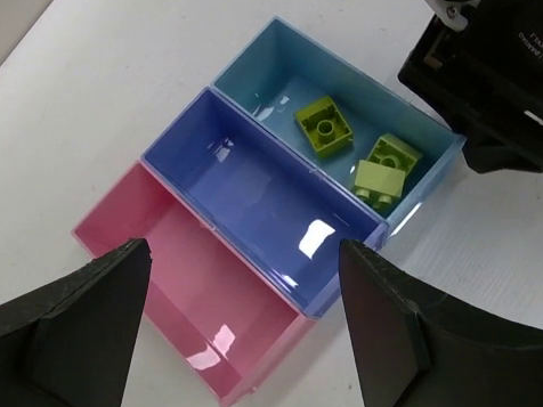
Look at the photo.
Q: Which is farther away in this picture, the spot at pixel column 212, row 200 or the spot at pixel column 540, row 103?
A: spot at pixel column 212, row 200
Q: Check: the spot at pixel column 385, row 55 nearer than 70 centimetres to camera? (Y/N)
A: Y.
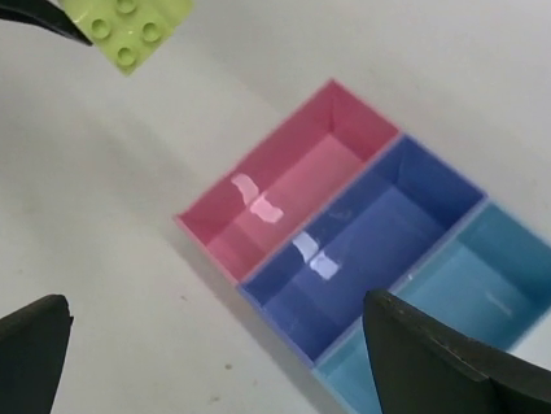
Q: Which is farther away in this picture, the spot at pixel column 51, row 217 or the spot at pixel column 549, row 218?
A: spot at pixel column 51, row 217
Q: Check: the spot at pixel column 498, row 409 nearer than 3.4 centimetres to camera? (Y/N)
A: N.
